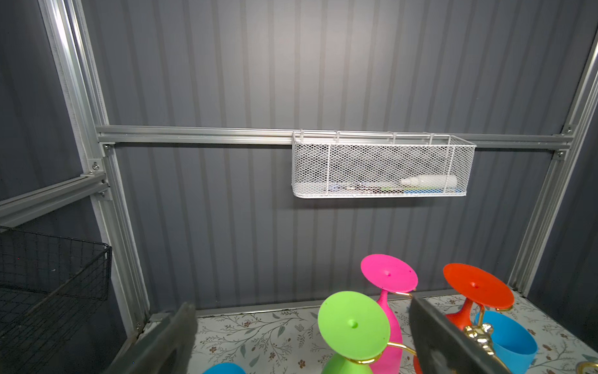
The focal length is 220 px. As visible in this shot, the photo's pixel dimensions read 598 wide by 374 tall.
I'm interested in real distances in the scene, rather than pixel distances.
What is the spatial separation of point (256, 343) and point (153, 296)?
0.33 m

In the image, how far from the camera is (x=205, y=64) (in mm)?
475

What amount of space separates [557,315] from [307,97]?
37.36 inches

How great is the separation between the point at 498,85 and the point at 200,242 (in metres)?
0.86

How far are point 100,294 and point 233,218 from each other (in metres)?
0.29

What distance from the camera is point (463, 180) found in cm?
47.1

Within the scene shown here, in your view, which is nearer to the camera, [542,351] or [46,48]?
[46,48]

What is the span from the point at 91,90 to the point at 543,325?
121.9 cm

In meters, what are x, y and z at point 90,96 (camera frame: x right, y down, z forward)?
(-0.429, -0.175, 0.458)

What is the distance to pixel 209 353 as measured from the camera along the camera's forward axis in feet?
1.69

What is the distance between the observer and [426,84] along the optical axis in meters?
0.53

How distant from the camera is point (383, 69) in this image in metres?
0.51

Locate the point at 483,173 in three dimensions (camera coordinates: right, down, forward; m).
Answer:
(0.531, -0.035, 0.615)

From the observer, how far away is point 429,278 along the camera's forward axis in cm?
70.9

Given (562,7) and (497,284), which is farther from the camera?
(562,7)

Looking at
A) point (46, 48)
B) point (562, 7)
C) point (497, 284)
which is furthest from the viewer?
point (562, 7)

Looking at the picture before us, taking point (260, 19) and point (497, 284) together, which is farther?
point (260, 19)

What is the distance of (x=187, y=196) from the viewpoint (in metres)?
0.55

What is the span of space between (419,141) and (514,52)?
0.30 meters

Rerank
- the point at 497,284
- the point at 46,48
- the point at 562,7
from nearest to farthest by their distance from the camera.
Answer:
1. the point at 497,284
2. the point at 46,48
3. the point at 562,7

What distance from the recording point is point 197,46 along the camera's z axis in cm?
46.5

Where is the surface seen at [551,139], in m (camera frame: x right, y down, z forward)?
(0.691, -0.122, 0.581)

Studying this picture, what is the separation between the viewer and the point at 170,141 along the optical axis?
1.615 ft
